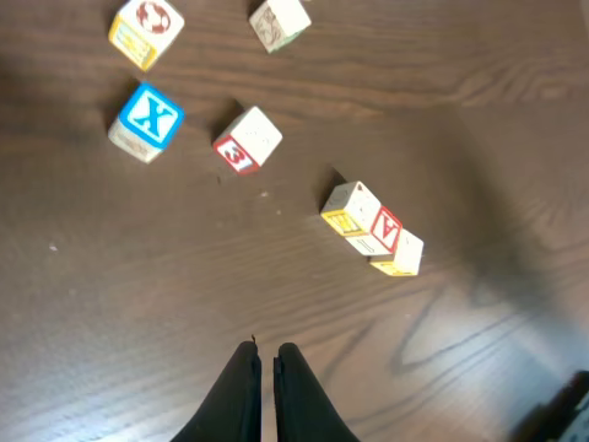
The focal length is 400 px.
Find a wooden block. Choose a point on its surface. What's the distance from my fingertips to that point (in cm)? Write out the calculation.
Where the fingertips would meet: at (264, 363), depth ≈ 9.5 cm
Wooden block: at (400, 264), depth ≈ 32.9 cm
Ahead = object depth − fingertip depth = 32.9 − 9.5 = 23.4 cm
Right of the fingertips ≈ 11.0 cm
Down from the fingertips ≈ 0.1 cm
Distance = √(ahead² + right² + down²) = √(23.4² + 11.0² + 0.1²) = 25.9 cm
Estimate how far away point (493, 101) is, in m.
0.51
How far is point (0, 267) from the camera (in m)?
0.21
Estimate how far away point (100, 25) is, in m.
0.25
